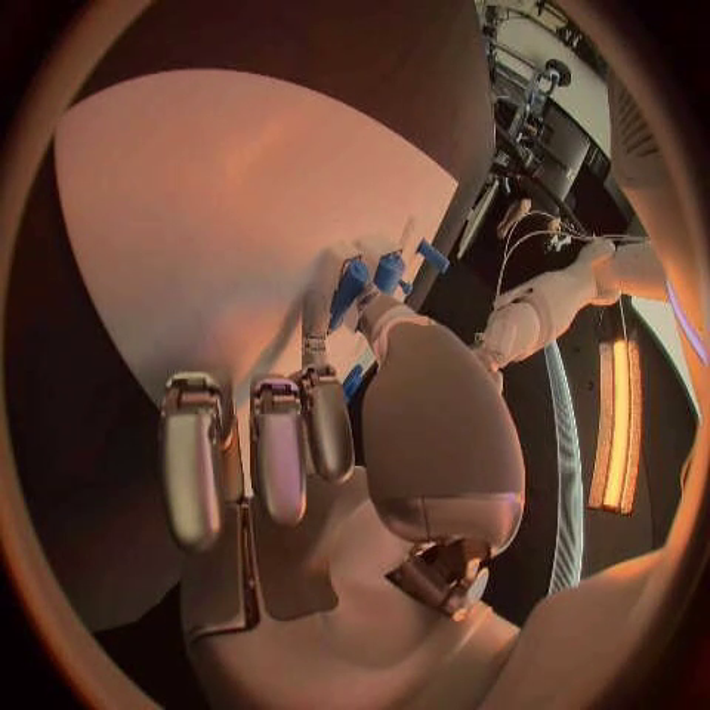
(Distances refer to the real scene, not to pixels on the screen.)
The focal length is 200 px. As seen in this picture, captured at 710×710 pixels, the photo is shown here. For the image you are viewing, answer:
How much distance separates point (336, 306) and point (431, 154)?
148 mm

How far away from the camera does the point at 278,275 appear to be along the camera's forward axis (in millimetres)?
96

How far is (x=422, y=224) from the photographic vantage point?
0.701 feet

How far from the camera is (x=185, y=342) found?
68mm

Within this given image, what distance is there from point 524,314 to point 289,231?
40.6 centimetres

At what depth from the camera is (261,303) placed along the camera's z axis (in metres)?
0.10

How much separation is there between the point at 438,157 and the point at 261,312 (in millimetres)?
207

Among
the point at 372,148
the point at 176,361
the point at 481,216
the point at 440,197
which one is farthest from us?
the point at 481,216

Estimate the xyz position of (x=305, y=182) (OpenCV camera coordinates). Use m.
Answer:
(-0.021, -0.061, 0.075)

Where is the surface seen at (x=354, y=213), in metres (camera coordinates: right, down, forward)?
(0.002, -0.071, 0.114)

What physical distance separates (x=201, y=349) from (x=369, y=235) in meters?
0.13

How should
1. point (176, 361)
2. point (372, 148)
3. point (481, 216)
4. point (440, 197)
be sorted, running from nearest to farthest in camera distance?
1. point (176, 361)
2. point (372, 148)
3. point (440, 197)
4. point (481, 216)

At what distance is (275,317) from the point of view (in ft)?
0.37

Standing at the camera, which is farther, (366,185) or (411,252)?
(411,252)

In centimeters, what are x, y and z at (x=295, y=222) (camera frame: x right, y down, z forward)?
(-2.7, -5.0, 8.4)

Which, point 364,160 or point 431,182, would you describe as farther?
point 431,182

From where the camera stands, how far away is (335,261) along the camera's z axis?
0.12 m

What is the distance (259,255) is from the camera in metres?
0.08

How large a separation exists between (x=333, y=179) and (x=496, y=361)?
37.0 cm

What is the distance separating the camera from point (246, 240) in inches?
2.73

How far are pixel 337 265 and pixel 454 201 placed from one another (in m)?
0.32

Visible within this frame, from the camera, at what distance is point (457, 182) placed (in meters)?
0.25

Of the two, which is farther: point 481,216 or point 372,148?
point 481,216
